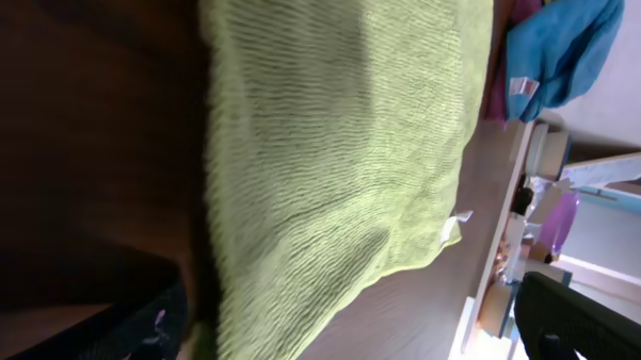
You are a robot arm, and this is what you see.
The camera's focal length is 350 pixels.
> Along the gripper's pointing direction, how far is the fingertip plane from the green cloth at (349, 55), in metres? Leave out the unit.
0.069
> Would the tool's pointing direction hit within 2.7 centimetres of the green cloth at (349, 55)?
Nope.
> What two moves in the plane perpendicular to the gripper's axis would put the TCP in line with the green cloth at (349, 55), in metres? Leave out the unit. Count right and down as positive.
[0.003, -0.053]
